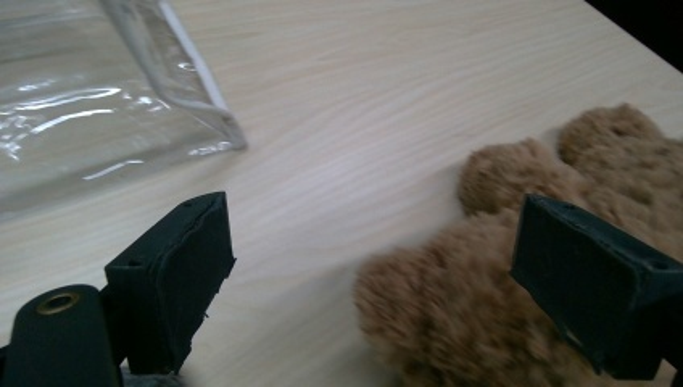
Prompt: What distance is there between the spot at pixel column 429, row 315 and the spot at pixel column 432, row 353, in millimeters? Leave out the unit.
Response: 16

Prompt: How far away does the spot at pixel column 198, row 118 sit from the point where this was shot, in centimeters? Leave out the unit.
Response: 28.2

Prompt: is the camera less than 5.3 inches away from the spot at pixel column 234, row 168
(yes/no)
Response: No

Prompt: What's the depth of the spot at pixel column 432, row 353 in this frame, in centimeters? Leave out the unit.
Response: 14.7

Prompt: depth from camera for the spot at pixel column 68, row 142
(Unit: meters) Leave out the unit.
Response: 0.253

